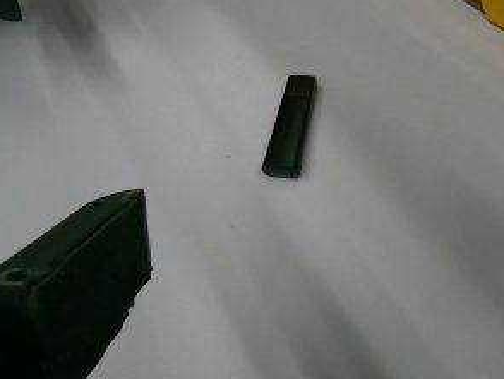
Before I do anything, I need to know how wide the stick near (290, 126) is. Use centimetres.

1.7cm

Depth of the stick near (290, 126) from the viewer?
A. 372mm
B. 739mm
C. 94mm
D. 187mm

D

